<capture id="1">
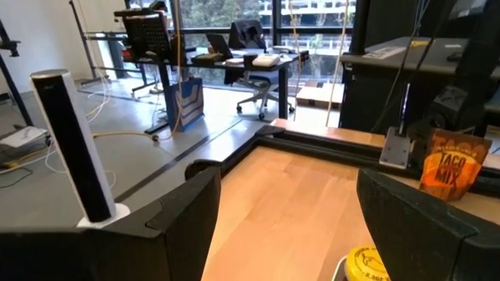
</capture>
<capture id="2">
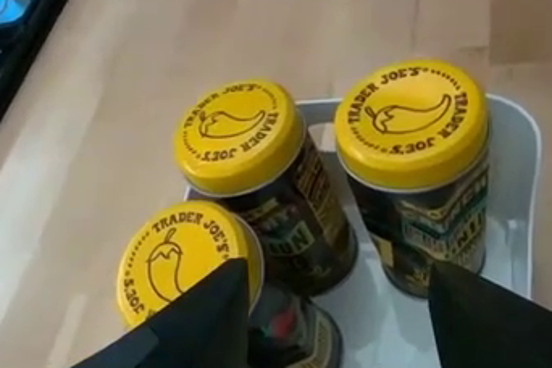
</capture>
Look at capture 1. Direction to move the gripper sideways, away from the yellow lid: left.
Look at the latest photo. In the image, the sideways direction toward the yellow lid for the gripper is right.
